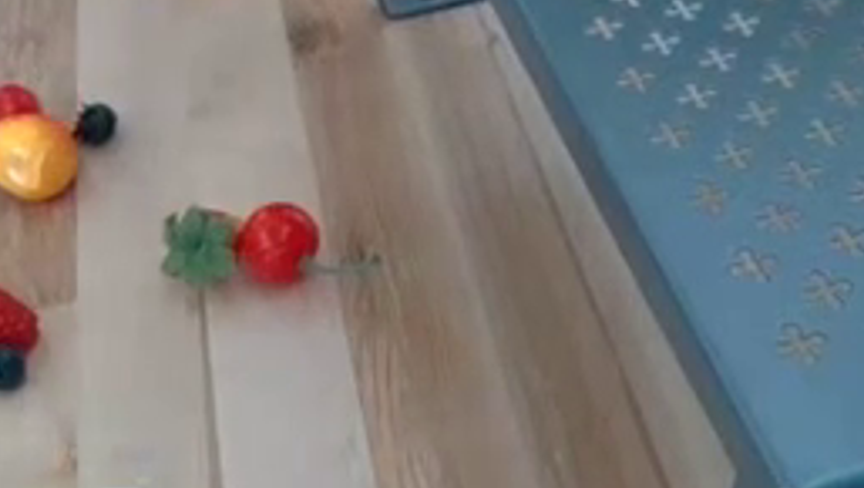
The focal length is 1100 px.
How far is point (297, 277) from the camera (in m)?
0.35
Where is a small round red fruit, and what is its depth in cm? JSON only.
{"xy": [273, 237], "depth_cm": 34.6}
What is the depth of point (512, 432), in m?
0.31
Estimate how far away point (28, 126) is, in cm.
38.8
